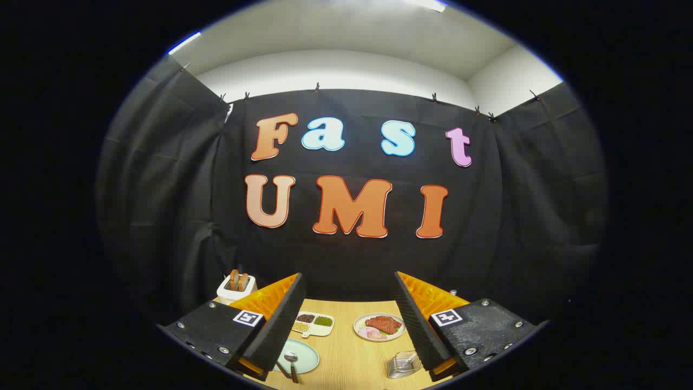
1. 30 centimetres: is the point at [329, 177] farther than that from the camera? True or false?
true
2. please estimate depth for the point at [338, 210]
75.0 centimetres
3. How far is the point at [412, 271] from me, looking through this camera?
75.9 centimetres
